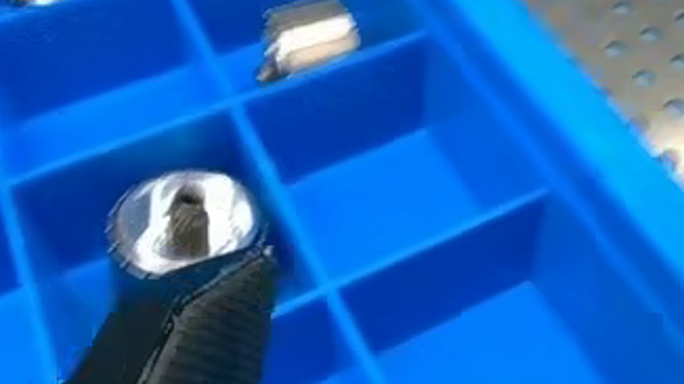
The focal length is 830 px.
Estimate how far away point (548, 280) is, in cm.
19.1
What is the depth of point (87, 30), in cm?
22.3
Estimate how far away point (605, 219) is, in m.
0.158
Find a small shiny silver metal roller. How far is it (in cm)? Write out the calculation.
Position in the image: (315, 30)
Edges: (265, 47), (352, 18)
Span in the image = sqrt((352 - 265)^2 + (47 - 18)^2) = 92 px
True span ≈ 2.4 cm
Depth = focal length * true span / span in the image = 830 * 2.4 / 92 = 21.7 cm
